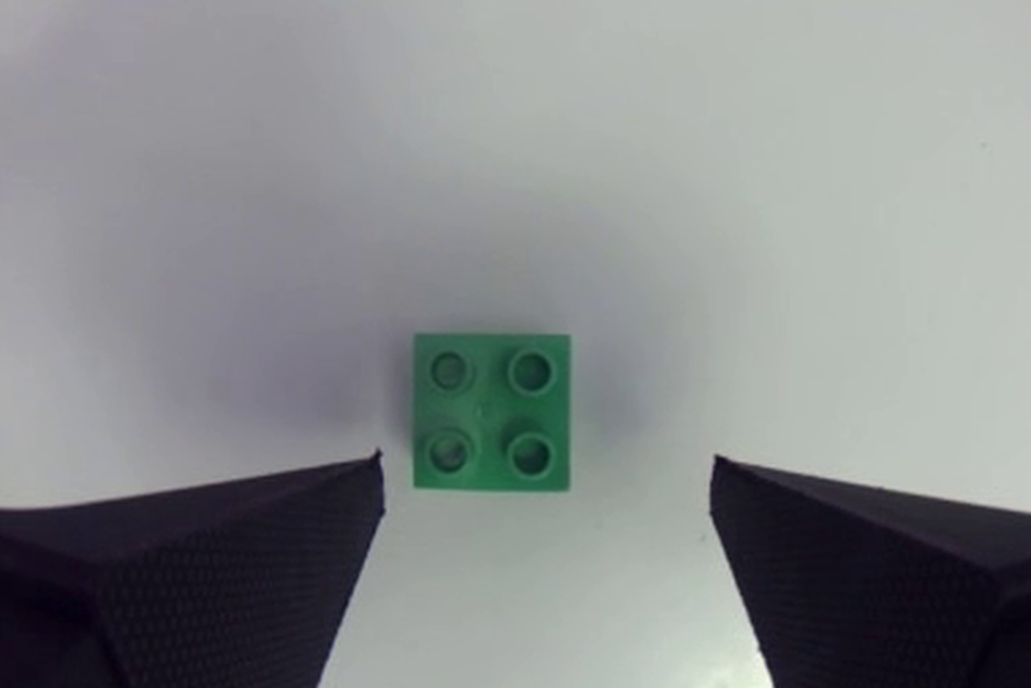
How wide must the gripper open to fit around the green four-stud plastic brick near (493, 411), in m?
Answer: 0.031 metres wide.
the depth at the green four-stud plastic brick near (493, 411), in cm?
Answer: That's 12.1 centimetres.
